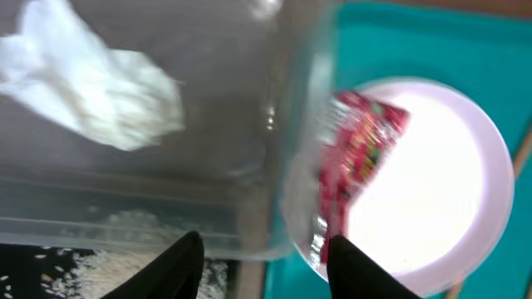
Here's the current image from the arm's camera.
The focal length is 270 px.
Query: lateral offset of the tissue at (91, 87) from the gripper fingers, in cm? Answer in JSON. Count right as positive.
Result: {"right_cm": -11.9}
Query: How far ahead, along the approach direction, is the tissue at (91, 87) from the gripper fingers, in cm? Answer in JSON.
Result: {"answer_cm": 11.2}
